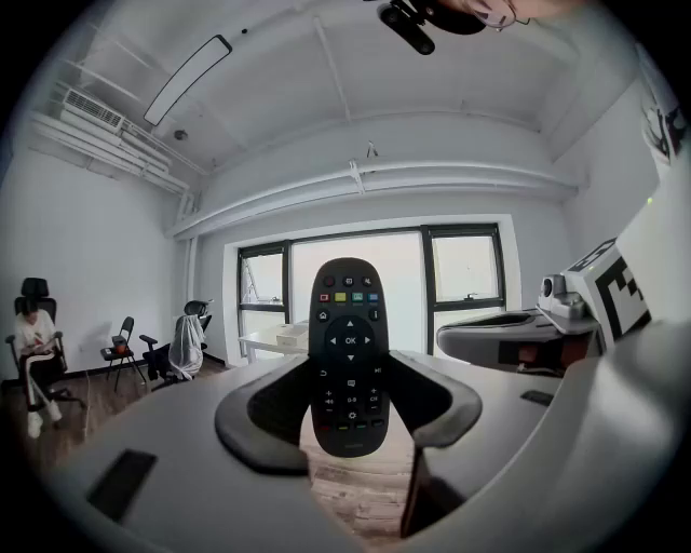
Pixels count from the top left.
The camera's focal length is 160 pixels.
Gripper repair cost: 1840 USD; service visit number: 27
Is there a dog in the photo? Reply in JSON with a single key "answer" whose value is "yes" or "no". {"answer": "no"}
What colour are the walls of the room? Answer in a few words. White or pale grey
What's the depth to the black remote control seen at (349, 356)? approx. 0.10 meters
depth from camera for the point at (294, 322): approx. 2.01 meters
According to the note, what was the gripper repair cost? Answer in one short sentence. The gripper repair cost was 1840 USD.
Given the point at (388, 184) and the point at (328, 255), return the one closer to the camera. the point at (388, 184)
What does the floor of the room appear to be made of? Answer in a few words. Wood or wood-look planks
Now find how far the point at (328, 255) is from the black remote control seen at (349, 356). approx. 1.92 meters
